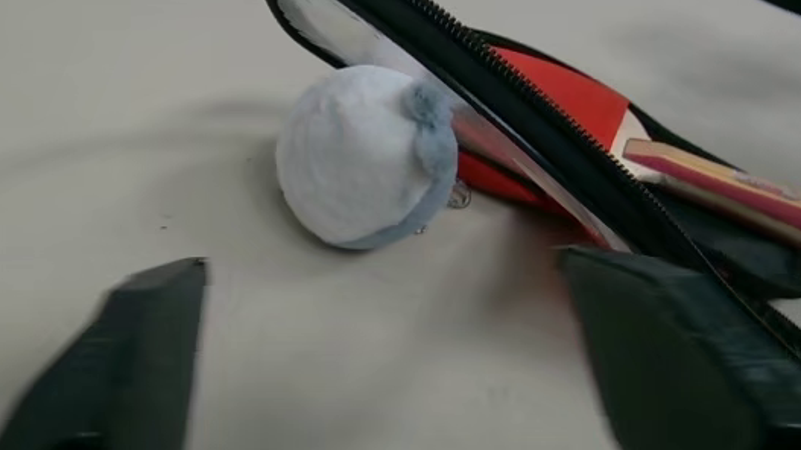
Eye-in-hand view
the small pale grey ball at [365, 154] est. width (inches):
2.5
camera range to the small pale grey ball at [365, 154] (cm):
19.3
